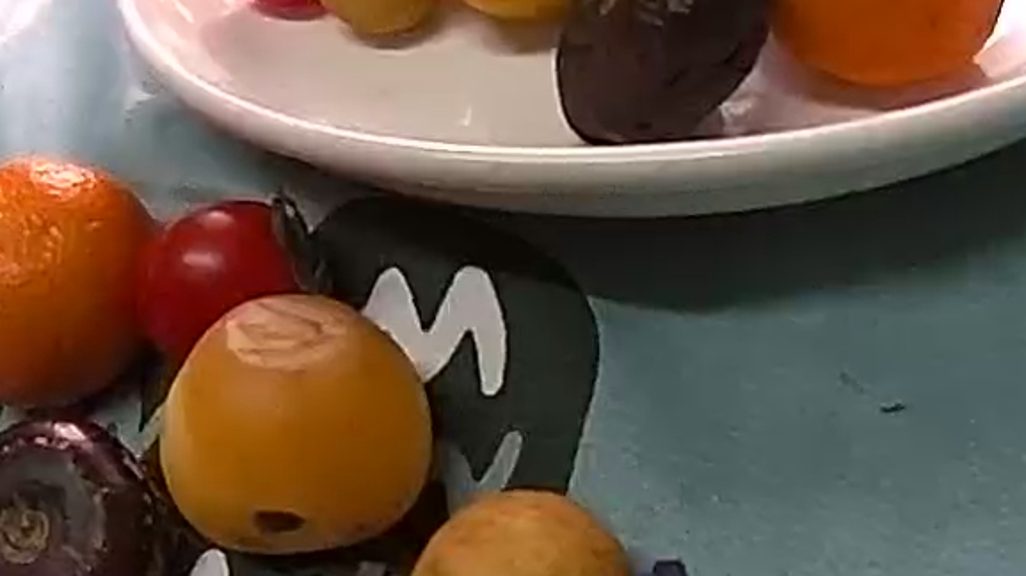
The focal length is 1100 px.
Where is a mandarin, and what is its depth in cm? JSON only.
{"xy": [36, 280], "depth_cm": 17.0}
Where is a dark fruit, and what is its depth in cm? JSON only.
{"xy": [36, 550], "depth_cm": 15.0}
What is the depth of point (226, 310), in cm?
16.7
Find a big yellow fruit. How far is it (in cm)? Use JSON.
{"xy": [292, 424], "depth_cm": 14.1}
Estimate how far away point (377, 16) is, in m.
0.21
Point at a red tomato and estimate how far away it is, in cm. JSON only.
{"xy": [214, 271], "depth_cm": 16.8}
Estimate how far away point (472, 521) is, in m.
0.12
